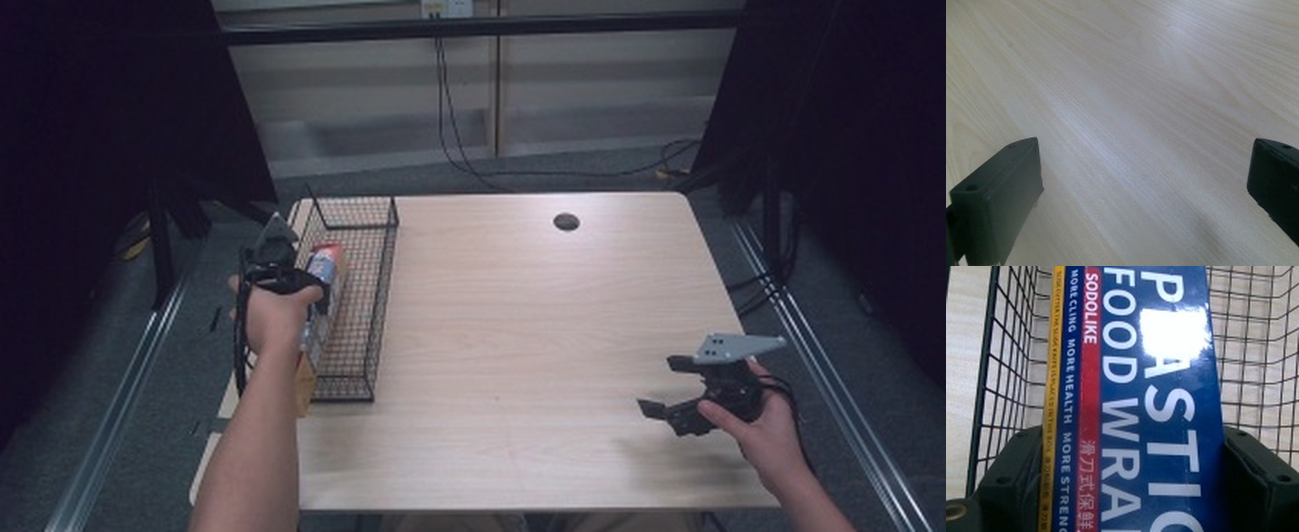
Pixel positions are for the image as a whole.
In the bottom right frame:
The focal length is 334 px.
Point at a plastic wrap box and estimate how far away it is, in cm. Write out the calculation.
Location: (1140, 436)
Endpoints: (1043, 429), (1222, 429)
Size in the image = 1222 − 1043 = 179 px
True size ≈ 4.3 cm
Depth = focal length × true size ÷ size in the image = 334 × 4.3 ÷ 179 = 8.0 cm
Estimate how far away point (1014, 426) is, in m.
0.18
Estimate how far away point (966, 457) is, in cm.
18.8
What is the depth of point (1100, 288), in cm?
8.8
